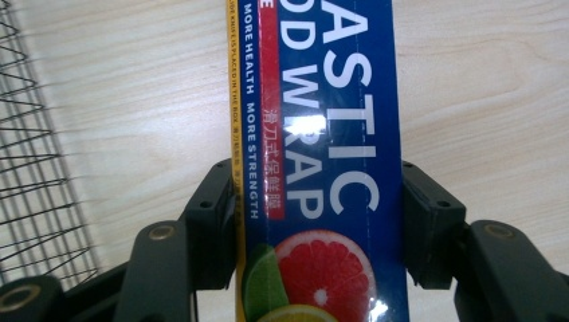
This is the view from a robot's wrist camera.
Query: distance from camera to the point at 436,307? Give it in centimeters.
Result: 17cm from the camera.
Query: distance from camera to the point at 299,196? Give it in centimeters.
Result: 8cm from the camera.
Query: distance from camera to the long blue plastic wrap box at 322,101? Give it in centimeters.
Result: 8cm from the camera.
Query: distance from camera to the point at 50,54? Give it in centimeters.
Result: 15cm from the camera.
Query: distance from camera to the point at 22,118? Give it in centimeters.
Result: 15cm from the camera.
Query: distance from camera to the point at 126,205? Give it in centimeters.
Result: 16cm from the camera.
